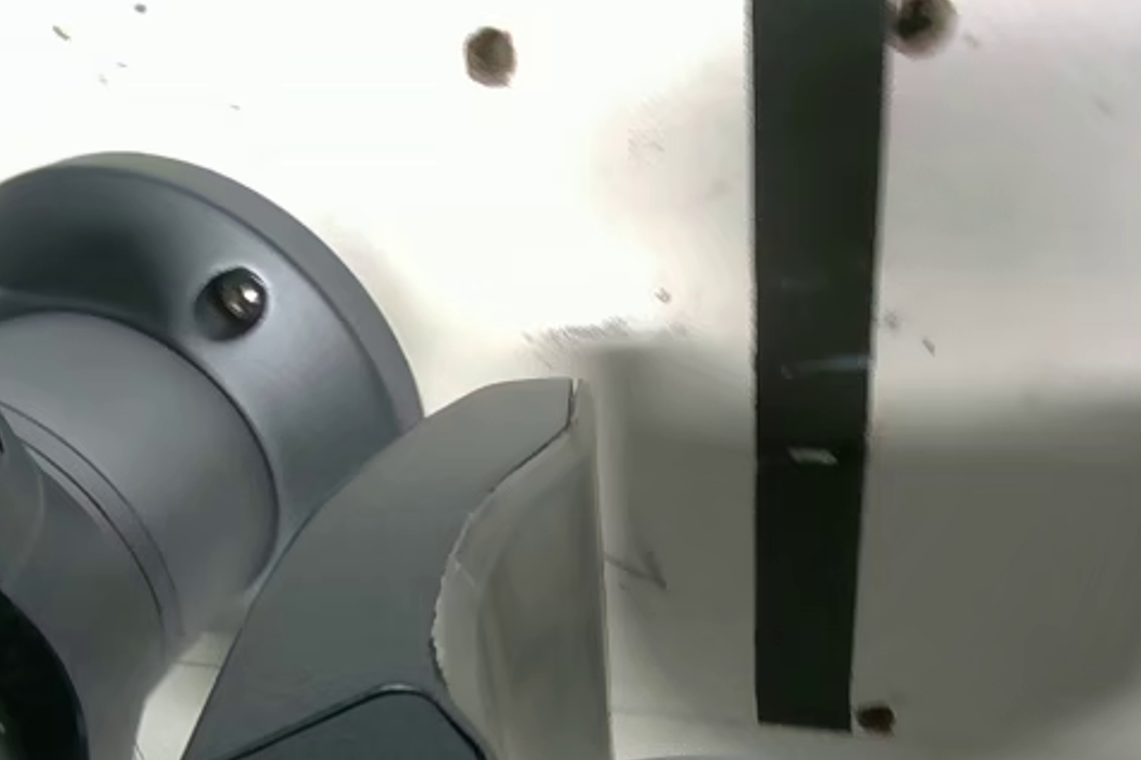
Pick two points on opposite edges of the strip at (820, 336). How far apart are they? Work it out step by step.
Real size ≈ 1.9 cm
Edges: (754, 333), (871, 339)
Size in the image = sqrt((871 - 754)^2 + (339 - 333)^2) = 117 px
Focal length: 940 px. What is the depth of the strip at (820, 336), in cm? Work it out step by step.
Depth = focal length * real size / size in the image = 940 * 1.9 / 117 = 15.3 cm
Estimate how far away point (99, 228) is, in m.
0.16
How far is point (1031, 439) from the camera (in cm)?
16.0
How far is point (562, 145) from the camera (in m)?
0.15
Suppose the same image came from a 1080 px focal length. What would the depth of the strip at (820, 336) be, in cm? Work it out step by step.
Depth = focal length * real size / size in the image = 1080 * 1.9 / 117 = 17.5 cm
